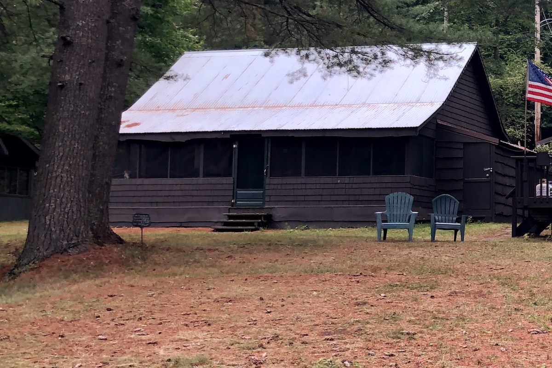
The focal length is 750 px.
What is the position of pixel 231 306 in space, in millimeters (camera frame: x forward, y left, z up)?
(7574, 451, -1232)

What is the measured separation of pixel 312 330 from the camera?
650cm

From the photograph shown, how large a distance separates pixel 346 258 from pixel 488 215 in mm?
9507

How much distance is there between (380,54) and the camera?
14.6 metres

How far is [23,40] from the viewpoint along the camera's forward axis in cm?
1583

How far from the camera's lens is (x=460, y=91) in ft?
68.9

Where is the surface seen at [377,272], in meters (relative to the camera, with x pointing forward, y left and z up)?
(9.25, -1.25, -1.08)

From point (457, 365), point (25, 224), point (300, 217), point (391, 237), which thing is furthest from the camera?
point (25, 224)

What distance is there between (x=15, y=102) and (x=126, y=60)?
1628 cm

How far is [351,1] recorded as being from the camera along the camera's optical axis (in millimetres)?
14367

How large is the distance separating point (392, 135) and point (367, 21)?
417 centimetres

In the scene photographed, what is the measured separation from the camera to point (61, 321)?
7359mm

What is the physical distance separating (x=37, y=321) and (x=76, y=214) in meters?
2.89

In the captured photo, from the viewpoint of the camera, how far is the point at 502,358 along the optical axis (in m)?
5.49

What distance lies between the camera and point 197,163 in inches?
805

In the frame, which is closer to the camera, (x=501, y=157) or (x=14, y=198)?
(x=501, y=157)

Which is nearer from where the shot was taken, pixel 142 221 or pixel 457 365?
pixel 457 365

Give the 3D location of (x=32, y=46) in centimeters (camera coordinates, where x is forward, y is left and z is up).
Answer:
(2180, 703, 397)

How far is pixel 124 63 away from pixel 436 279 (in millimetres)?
5757

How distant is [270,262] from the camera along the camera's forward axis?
408 inches

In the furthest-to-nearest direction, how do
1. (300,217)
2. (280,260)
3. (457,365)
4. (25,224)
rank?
(25,224) → (300,217) → (280,260) → (457,365)

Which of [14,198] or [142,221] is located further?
[14,198]

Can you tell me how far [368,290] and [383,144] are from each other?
11180 mm
